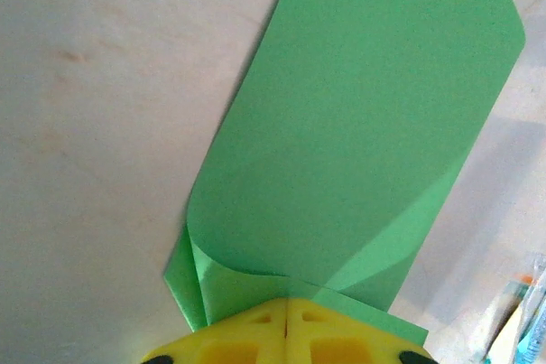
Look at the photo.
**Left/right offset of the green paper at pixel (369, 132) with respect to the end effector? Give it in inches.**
right by 0.8 inches

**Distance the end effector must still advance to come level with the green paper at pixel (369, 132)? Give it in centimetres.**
1.8 centimetres

